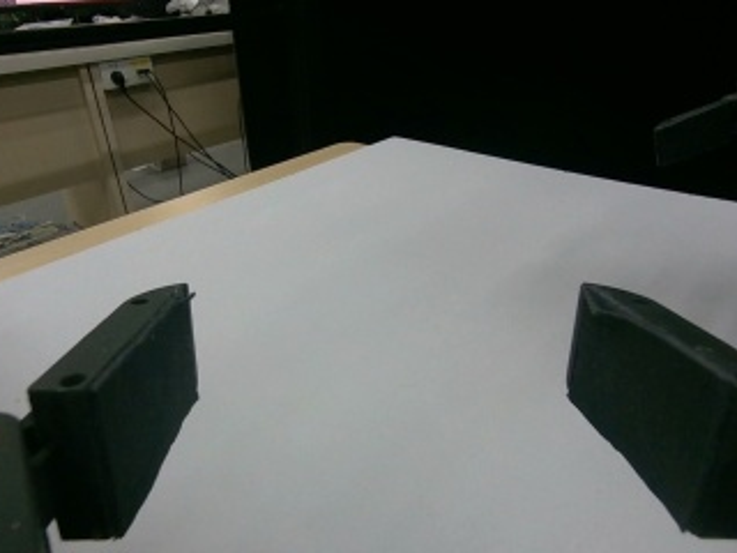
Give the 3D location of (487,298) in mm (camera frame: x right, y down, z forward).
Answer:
(86, 16, 368)

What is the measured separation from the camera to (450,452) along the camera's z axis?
0.250 meters

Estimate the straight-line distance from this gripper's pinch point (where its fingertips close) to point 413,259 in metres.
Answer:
0.307

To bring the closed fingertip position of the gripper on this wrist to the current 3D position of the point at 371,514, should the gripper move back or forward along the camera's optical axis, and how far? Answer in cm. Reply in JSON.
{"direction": "forward", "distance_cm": 10.6}

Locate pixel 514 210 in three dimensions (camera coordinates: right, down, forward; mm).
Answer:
(143, -65, 499)

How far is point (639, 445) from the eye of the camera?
0.082 metres

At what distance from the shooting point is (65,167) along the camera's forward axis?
1.480 m

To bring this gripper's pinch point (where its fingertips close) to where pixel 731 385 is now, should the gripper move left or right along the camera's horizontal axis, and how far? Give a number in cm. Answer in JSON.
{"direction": "right", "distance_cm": 4.3}

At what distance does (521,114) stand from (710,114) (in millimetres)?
770

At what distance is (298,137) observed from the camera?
150.1 centimetres

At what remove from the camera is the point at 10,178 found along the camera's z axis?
139.2 centimetres

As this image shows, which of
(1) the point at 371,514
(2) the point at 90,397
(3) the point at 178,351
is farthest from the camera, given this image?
(1) the point at 371,514

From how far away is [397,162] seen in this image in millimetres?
633

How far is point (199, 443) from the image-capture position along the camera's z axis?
252 mm

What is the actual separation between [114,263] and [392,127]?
0.967 meters

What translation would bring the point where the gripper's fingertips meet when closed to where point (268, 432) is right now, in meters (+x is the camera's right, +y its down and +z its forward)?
(-0.057, 0.074, 0.146)

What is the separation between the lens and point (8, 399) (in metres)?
0.277

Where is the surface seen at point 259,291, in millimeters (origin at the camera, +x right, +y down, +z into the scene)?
(-84, 11, 377)

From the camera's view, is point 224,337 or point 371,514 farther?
point 224,337

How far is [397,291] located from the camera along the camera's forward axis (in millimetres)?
377

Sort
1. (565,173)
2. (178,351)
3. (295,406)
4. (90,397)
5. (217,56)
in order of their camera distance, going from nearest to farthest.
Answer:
(90,397) < (178,351) < (295,406) < (565,173) < (217,56)

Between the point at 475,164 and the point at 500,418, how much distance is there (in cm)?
41.1

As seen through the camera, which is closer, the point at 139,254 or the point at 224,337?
the point at 224,337

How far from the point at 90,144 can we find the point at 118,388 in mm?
1707

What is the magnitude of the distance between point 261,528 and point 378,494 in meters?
0.054

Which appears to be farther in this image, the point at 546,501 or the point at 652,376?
the point at 546,501

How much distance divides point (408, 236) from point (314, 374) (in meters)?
0.197
